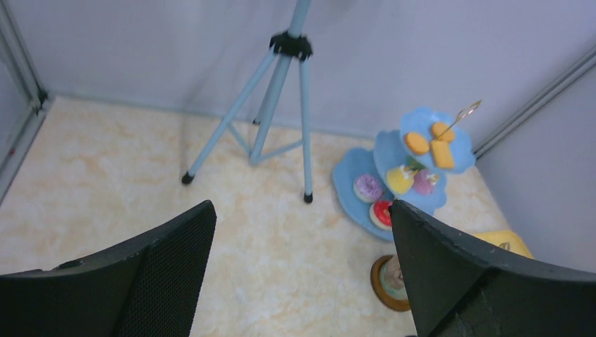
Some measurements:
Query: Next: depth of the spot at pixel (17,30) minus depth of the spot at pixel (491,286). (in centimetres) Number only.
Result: 45.2
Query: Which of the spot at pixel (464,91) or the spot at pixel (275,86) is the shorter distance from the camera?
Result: spot at pixel (275,86)
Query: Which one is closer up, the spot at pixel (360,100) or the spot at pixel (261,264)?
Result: spot at pixel (261,264)
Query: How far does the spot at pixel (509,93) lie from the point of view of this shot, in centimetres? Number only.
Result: 81.5
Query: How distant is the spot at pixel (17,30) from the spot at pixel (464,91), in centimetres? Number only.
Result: 95.7
